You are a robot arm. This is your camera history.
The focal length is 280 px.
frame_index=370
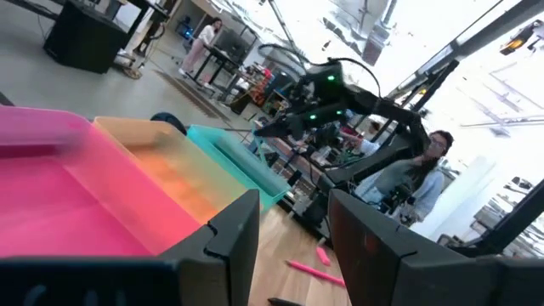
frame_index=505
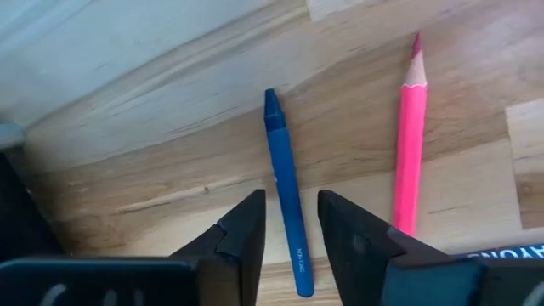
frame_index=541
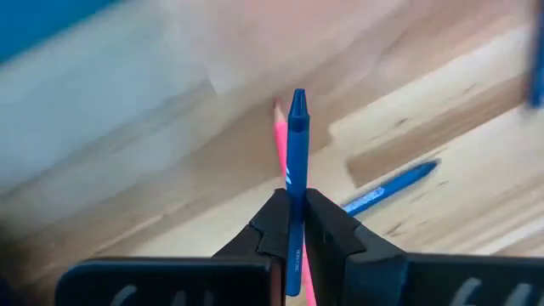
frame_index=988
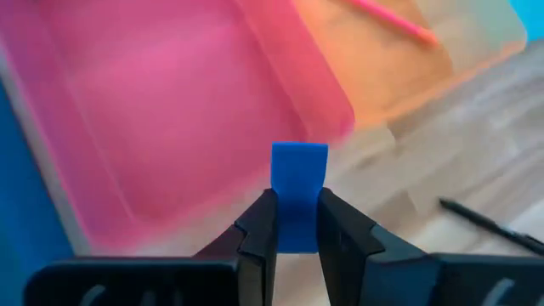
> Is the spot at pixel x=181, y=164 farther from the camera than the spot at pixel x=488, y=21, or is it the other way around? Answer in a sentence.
The spot at pixel x=488, y=21, it's more distant.
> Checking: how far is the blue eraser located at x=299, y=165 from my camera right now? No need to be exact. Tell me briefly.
Maybe 0.1 meters.
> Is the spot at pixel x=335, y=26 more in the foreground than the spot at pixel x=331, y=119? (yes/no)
no
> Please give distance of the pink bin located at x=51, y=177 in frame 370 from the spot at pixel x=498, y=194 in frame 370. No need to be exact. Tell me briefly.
~5.2 meters
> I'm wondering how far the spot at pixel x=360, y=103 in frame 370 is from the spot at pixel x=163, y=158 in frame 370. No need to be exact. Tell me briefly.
Estimated: 0.4 meters.
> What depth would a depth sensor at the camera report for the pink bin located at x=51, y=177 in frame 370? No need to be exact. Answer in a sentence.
Its depth is about 0.3 meters.
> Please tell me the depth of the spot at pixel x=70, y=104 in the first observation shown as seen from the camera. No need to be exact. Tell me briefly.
Roughly 2.2 meters from the viewpoint.
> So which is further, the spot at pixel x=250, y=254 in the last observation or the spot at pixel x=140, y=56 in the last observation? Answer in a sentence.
The spot at pixel x=140, y=56 in the last observation is more distant.
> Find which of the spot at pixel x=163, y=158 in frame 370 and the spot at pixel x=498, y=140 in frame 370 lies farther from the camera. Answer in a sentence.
The farther one is the spot at pixel x=498, y=140 in frame 370.
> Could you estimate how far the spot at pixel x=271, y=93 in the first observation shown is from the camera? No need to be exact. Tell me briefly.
Around 4.9 meters.
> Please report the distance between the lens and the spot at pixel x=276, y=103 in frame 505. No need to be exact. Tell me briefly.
Approximately 0.1 meters.
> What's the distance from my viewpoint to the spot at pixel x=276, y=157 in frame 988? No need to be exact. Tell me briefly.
0.1 meters, roughly.
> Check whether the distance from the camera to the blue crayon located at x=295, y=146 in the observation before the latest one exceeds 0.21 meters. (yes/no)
no
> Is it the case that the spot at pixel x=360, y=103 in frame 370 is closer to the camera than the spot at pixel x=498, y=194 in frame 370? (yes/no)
yes
